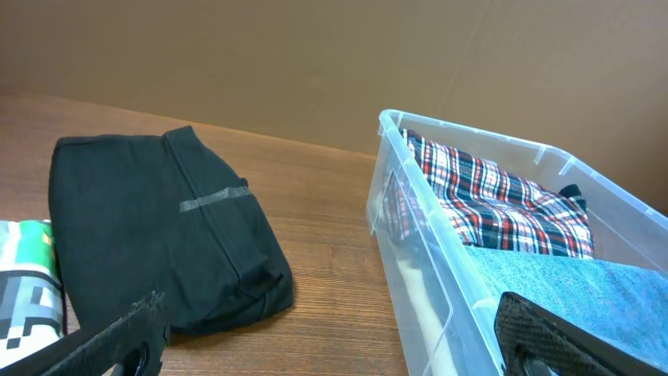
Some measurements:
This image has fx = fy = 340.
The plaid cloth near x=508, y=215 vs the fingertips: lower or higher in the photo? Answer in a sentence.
The plaid cloth near x=508, y=215 is higher in the photo.

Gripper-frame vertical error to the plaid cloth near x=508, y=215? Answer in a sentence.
For the arm to point straight at the plaid cloth near x=508, y=215, its up/down shift in the gripper's frame is 10.7 cm down.

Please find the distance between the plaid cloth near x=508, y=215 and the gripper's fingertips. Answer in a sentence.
It's 31.3 cm.

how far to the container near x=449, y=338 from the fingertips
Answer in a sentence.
Distance is 14.8 cm.

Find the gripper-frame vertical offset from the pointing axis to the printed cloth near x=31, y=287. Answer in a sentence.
The up/down move of the end effector in its own frame that lines it up with the printed cloth near x=31, y=287 is 9.1 cm down.

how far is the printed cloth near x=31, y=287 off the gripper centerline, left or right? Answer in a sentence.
It comes to 20.8 cm left.

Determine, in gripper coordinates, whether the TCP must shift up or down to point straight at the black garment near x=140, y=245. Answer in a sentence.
In the end effector's frame, pointing straight at the black garment near x=140, y=245 requires the gripper to move down.

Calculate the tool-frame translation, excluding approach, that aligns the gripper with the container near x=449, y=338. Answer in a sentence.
The sideways and vertical offset from the gripper's axis to the container near x=449, y=338 is 7.2 cm right and 10.4 cm down.

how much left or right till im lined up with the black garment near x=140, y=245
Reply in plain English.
15.7 cm left to line up with the black garment near x=140, y=245.

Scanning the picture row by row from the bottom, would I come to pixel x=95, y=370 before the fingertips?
Yes.

